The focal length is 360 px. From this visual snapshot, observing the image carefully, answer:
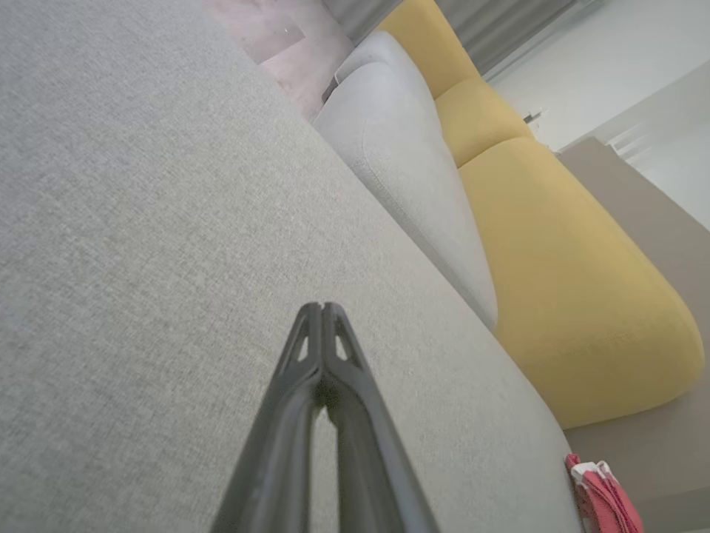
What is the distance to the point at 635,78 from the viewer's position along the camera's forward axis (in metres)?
1.93

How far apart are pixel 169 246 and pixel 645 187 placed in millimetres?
1712

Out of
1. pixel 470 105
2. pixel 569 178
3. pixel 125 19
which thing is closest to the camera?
pixel 125 19

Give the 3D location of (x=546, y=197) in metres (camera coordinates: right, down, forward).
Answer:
(0.609, -0.220, 1.213)

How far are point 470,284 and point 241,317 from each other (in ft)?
2.31

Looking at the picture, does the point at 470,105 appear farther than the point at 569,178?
Yes

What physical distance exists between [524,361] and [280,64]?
1.50m

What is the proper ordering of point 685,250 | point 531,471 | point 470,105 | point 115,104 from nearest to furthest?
point 115,104 → point 531,471 → point 685,250 → point 470,105

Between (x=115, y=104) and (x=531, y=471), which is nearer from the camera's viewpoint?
(x=115, y=104)

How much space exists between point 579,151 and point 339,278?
1.96 meters

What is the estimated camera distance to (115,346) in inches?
5.14

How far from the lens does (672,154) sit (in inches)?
67.67

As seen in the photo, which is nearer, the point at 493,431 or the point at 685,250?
the point at 493,431

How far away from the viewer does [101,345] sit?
0.417 ft

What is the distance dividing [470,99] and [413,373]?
2363mm

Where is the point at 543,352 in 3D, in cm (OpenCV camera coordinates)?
(42.5, 19.4, 84.7)

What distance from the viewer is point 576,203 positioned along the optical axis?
1.13m

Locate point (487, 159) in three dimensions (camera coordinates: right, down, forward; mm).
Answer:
(571, -465, 1647)

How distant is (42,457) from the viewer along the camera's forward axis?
0.10 meters

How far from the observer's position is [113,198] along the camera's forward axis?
157mm

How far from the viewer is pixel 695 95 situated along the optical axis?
170.2cm

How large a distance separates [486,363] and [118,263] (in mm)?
413

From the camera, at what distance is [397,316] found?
12.44 inches
